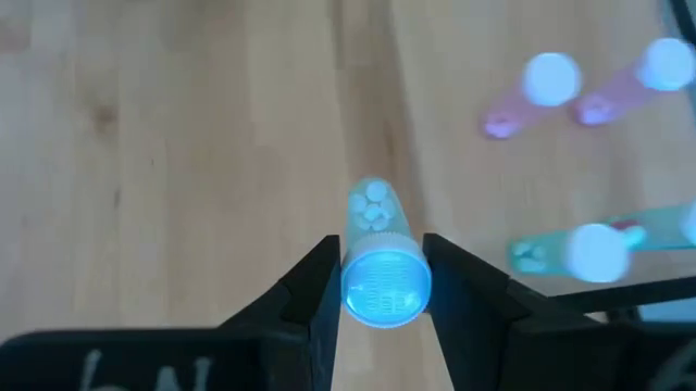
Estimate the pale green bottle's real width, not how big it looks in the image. 2.1 cm
